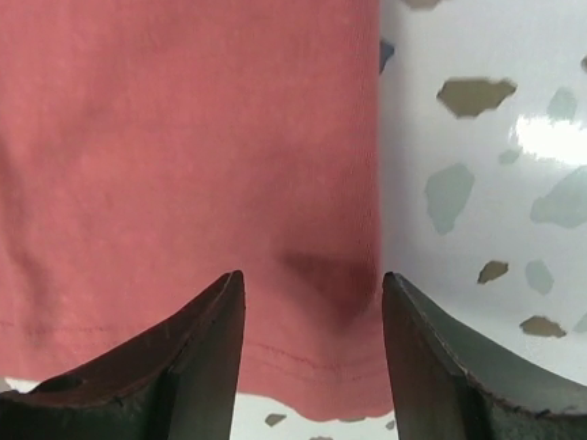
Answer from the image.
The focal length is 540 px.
Measured in 3D, the distance from the spot at 345,382 to the spot at 349,205 is 6.6 cm.
Measured in 3D, the distance from the spot at 136,25 to the spot at 306,236 is 7.6 cm.
Measured in 3D, the distance from the spot at 275,71 to the spot at 496,53 is 5.7 cm.
For the spot at 496,53 versus the spot at 349,205, the deeper object is the spot at 349,205.
The z-distance from the camera to the spot at 136,25 is 14.7 cm.
The distance from the camera to the spot at 306,236 is 16.0 cm.
From the viewpoint of this photo, the spot at 345,382 is 18.1 cm away.
